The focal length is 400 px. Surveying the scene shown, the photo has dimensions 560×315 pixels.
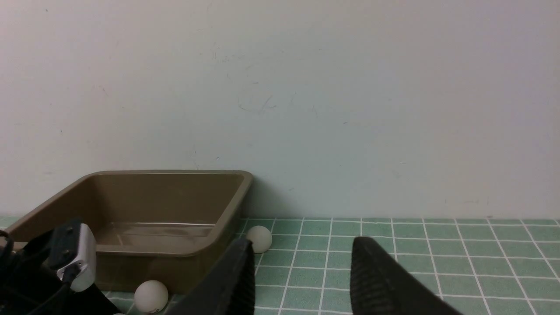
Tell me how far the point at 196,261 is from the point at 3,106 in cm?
48.1

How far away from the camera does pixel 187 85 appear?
620 mm

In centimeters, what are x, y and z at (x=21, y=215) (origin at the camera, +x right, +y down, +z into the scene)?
(-52.9, 10.1, 78.8)

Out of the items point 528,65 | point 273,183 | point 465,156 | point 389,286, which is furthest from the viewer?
point 273,183

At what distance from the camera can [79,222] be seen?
1.380 ft

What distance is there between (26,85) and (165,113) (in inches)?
9.48

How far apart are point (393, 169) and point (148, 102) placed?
16.03 inches

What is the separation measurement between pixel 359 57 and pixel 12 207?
0.718 m

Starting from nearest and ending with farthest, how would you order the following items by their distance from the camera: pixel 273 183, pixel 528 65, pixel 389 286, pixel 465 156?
pixel 389 286
pixel 528 65
pixel 465 156
pixel 273 183

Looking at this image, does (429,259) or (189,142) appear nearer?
(429,259)

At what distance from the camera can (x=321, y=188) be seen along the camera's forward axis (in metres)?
0.666

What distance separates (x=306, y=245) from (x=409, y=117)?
24.9 cm

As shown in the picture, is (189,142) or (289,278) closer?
(289,278)

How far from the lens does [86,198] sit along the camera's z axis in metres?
0.678

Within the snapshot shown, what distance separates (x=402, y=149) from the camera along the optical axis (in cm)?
61.6

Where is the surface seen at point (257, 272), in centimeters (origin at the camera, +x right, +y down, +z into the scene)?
(-4.4, 15.3, 56.5)

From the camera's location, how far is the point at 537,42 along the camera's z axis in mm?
525

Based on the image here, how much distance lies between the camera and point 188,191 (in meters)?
0.678

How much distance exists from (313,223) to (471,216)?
25.8 centimetres

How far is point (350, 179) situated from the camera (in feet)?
2.135

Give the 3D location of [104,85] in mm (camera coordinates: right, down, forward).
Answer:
(-295, -127, 641)

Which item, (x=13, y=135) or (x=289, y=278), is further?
(x=13, y=135)

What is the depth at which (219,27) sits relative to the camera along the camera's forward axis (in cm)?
57.4
